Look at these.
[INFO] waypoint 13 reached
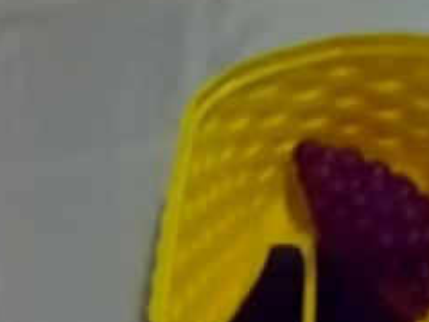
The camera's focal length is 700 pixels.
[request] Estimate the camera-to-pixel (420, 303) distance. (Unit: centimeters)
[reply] around 38.7 centimeters
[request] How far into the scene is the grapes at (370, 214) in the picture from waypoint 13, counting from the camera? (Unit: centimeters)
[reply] around 40.6 centimeters
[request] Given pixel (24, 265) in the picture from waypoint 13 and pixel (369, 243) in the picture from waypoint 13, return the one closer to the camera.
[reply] pixel (369, 243) in the picture from waypoint 13
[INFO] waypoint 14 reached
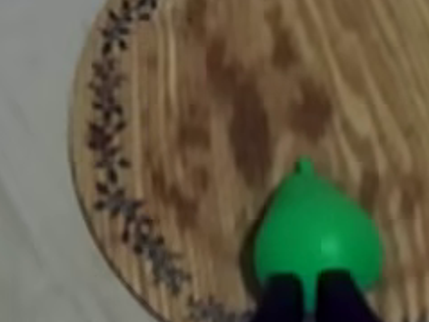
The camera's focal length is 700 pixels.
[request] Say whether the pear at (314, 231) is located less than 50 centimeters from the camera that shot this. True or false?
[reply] true
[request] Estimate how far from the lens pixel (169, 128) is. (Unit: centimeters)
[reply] around 43.8 centimeters
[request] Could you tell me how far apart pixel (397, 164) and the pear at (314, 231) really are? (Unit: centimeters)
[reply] around 8.7 centimeters
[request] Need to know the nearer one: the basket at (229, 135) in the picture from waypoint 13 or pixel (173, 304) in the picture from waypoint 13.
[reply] pixel (173, 304) in the picture from waypoint 13
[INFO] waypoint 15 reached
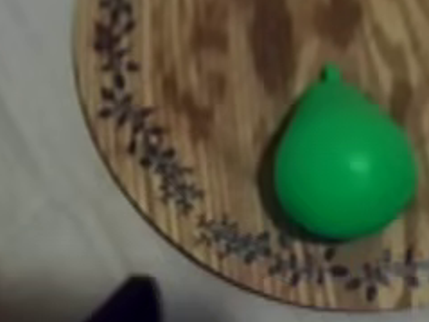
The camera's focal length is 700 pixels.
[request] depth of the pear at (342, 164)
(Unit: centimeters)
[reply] around 32.3 centimeters
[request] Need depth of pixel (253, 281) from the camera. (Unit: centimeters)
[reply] around 36.3 centimeters
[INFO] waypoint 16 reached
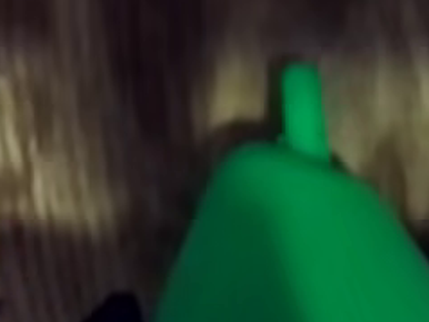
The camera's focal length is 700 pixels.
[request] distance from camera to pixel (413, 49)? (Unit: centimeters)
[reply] around 14.5 centimeters
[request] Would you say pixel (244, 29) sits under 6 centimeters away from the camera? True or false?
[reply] false
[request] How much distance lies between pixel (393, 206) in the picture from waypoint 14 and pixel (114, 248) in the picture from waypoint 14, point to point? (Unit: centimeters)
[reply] around 17.0 centimeters
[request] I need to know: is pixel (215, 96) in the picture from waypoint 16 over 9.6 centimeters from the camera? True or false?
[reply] true
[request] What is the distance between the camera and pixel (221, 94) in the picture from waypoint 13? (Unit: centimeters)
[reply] around 41.8 centimeters
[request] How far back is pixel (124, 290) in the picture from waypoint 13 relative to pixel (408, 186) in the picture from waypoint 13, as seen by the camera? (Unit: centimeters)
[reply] around 6.9 centimeters
